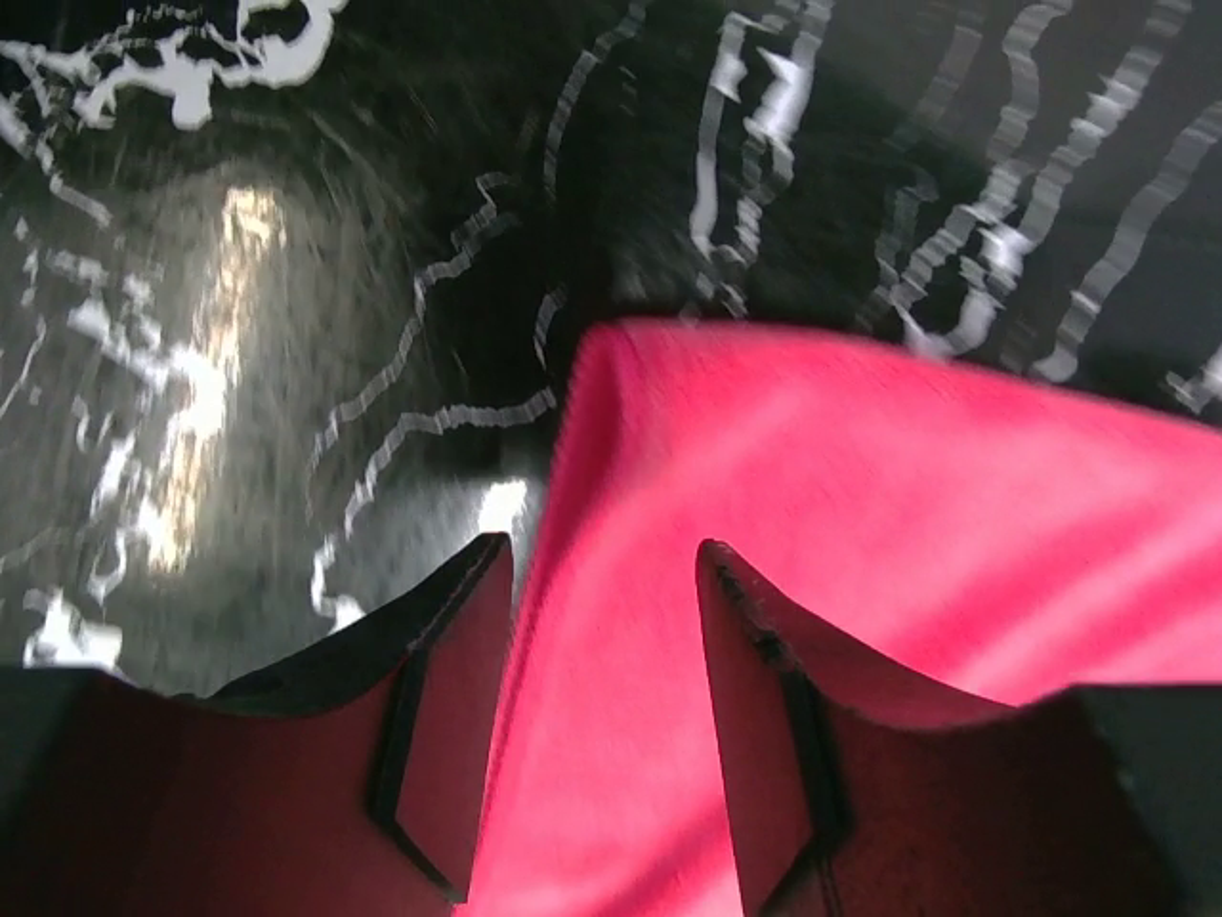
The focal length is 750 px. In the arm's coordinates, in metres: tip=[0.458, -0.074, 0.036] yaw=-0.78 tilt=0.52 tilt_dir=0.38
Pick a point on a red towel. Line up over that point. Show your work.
Red towel: pixel (1012, 535)
Spot straight below the gripper: (580, 507)
Gap right in the image ≈ 0.117 m
Gap up in the image ≈ -0.018 m
Image right, in the arm's axes = (cos(yaw), sin(yaw)) = (cos(-0.78), sin(-0.78)) = (0.711, -0.703)
Image up, in the arm's axes = (-sin(yaw), cos(yaw)) = (0.703, 0.711)
Move = gap right · image right + gap up · image up = 0.117 · (0.711, -0.703) + (-0.018) · (0.703, 0.711) = (0.071, -0.095) m
Goal = tip + move = (0.458, -0.074) + (0.071, -0.095) = (0.529, -0.169) m
Distance to move = √(0.071² + (-0.095)²) = 0.119 m
Lined up to begin with (within 0.02 m)? 0.119 ≥ 0.02, so no
